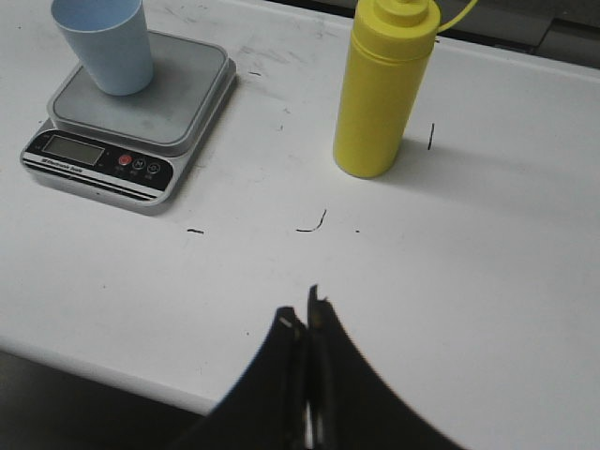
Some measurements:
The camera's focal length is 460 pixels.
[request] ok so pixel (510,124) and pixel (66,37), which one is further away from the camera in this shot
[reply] Pixel (510,124) is farther.
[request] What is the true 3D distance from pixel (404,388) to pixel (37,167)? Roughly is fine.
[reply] ~37 centimeters
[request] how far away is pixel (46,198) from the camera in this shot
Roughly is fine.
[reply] Maybe 43 centimeters.
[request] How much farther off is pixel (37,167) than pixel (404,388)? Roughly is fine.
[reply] Roughly 7 centimeters.
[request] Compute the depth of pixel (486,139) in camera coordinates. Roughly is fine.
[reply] It's roughly 49 centimeters from the lens.
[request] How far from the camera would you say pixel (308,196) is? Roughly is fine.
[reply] Its depth is about 44 centimeters.
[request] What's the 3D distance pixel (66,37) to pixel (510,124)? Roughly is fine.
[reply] Straight line: 44 centimeters.
